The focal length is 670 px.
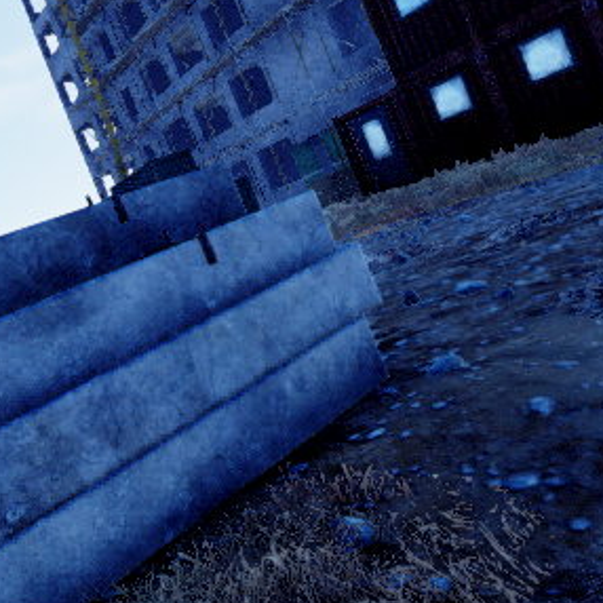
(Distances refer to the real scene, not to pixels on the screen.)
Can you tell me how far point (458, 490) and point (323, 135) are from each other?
92.1ft

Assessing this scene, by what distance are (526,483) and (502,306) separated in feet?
7.05

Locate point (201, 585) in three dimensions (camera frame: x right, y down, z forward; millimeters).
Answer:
(-359, 953, 2404)

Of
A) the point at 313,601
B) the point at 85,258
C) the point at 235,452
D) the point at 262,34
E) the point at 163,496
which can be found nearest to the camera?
the point at 313,601

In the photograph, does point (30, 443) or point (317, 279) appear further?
point (317, 279)

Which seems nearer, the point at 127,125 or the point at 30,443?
the point at 30,443

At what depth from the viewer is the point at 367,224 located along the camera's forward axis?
42.7 feet

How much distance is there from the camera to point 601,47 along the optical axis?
43.6 ft

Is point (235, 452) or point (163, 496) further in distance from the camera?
point (235, 452)

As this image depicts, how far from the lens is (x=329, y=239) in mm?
3910

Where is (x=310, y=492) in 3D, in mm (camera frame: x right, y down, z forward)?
(17, 746, 2837)

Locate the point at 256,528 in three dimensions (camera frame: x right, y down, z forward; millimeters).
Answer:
(-195, 858, 2723)

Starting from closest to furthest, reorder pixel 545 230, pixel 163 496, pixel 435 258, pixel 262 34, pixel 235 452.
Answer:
1. pixel 163 496
2. pixel 235 452
3. pixel 545 230
4. pixel 435 258
5. pixel 262 34

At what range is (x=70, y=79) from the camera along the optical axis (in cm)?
4967

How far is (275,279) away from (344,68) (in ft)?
87.5

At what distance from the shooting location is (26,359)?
2.63 meters

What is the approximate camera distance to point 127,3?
132 feet

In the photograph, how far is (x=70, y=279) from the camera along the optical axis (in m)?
3.43

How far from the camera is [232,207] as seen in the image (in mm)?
4233

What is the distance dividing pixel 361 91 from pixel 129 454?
27.3m

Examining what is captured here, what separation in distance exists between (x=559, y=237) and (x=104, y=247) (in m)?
3.90

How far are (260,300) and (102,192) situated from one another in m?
46.9

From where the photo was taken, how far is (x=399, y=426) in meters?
3.14
